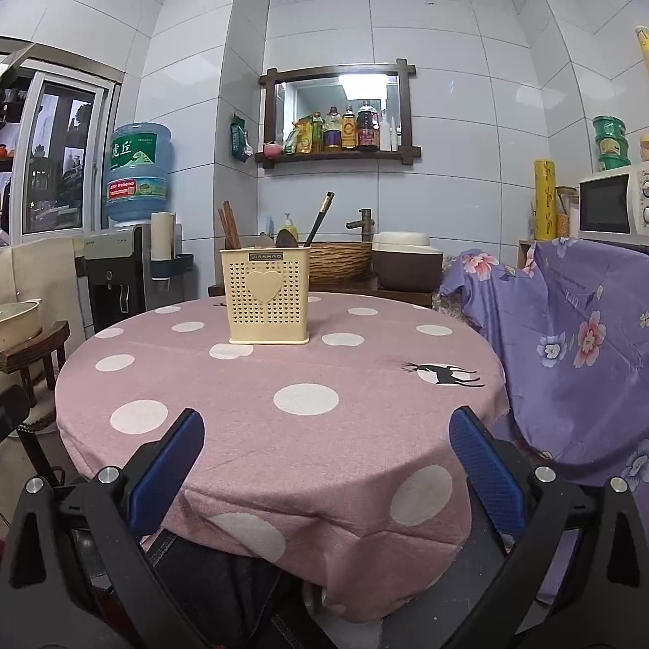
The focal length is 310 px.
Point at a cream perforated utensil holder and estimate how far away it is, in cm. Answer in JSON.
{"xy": [265, 282], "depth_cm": 46.2}
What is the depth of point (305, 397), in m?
0.330
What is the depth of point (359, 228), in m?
1.357
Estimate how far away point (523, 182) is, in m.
1.125
